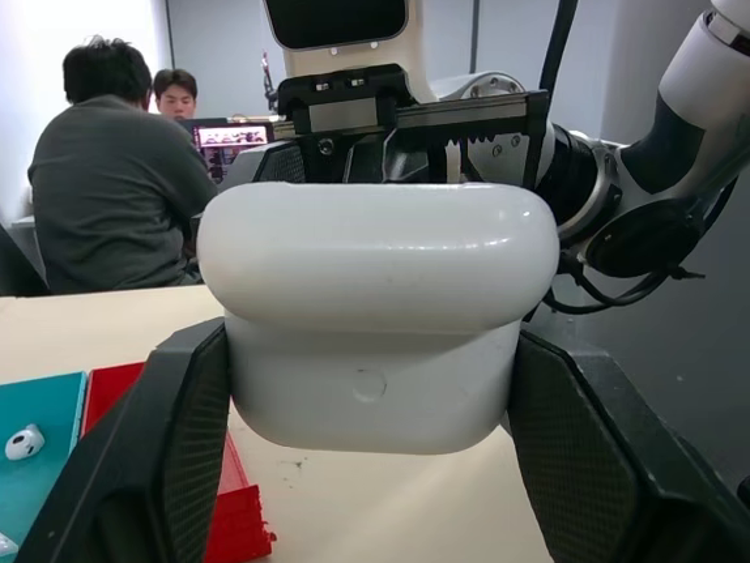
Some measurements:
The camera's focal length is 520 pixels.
narrower than 30 mm, the white case? Write 1 for yes and 0 for no. Answer: 0
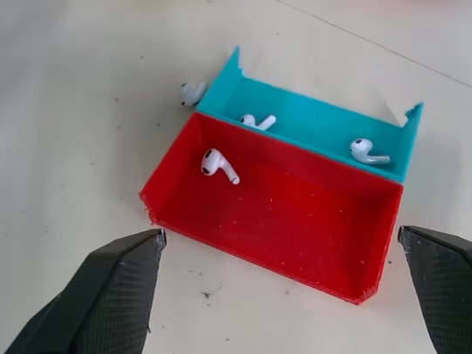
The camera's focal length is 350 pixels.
narrower than 100 mm, the red tray seen at (281, 212)? Write 1 for yes and 0 for no. Answer: 1
